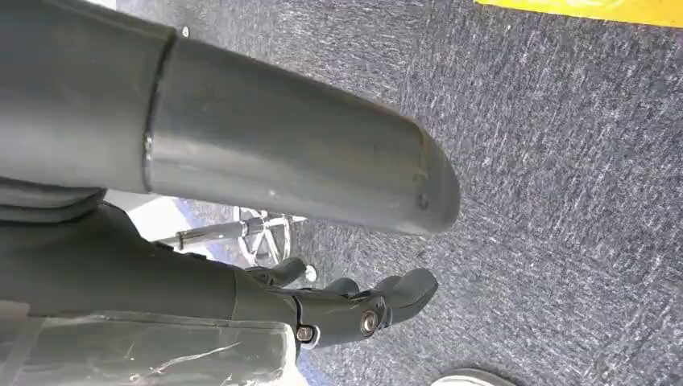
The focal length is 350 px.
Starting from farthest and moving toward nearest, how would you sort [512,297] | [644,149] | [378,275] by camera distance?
[378,275], [512,297], [644,149]

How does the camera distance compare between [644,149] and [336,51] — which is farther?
[336,51]

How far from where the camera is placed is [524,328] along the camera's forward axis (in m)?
0.556

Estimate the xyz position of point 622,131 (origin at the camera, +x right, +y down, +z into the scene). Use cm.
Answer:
(34.6, -7.9, 42.6)

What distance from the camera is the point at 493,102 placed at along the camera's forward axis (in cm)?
52.6

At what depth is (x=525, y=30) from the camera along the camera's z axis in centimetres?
48.1

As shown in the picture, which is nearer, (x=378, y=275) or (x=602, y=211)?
(x=602, y=211)

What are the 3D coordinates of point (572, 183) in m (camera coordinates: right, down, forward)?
(0.315, -0.016, 0.473)

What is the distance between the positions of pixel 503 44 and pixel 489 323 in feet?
1.481

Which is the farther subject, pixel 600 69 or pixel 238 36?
pixel 238 36

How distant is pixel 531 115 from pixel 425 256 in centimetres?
30.7

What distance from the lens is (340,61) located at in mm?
728

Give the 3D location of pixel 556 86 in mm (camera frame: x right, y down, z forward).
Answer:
(289, -147, 466)

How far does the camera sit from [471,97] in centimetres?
54.9

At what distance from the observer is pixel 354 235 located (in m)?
0.781

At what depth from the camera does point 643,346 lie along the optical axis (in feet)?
1.486

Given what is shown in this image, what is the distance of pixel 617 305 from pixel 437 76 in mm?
424

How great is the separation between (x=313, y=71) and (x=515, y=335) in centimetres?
65.7

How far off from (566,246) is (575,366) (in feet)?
0.609

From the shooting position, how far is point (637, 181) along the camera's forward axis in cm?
42.5

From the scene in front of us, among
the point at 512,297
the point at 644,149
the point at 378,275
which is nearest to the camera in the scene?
the point at 644,149

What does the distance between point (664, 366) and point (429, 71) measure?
20.72 inches

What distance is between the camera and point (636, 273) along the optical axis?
44.4cm
